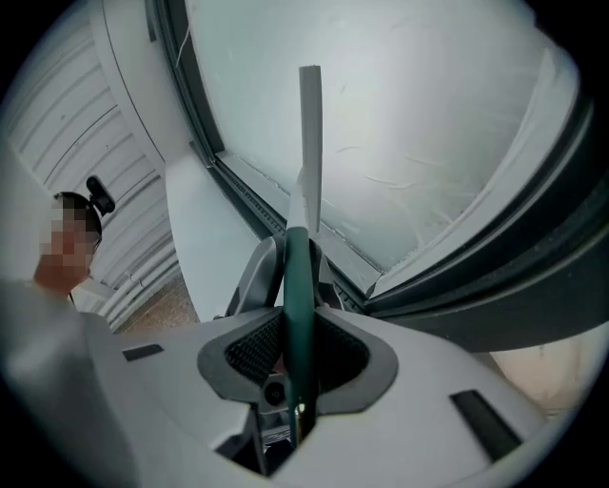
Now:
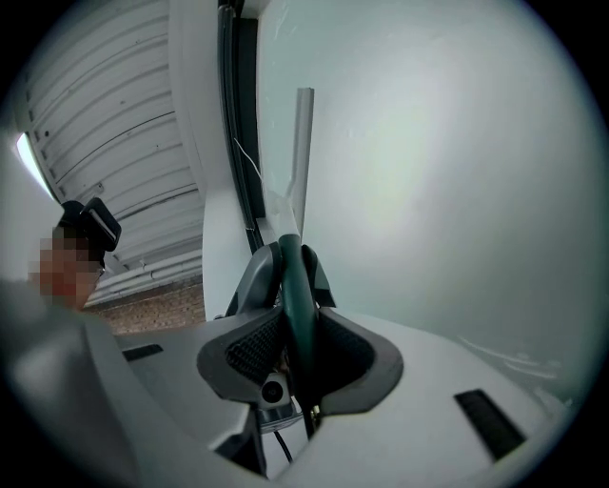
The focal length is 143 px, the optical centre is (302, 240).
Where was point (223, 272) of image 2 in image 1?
[192, 213]
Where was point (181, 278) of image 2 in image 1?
[171, 277]
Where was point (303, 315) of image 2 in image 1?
on the gripper
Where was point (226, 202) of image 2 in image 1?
[187, 164]
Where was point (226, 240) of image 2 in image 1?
[192, 189]
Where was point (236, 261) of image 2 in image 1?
[204, 200]
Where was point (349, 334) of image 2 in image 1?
on the gripper
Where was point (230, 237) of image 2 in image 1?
[195, 185]
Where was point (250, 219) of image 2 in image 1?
[209, 153]
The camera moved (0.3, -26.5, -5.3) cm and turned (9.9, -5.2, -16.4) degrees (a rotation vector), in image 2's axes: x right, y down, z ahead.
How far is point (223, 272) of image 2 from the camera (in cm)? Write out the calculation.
Same point in image 1: (192, 213)
Lens distortion: too large to triangulate
Depth ≈ 57.2 cm
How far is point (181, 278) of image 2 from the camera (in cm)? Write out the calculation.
Same point in image 1: (171, 277)
Lens distortion: too large to triangulate
Depth ≈ 153.2 cm
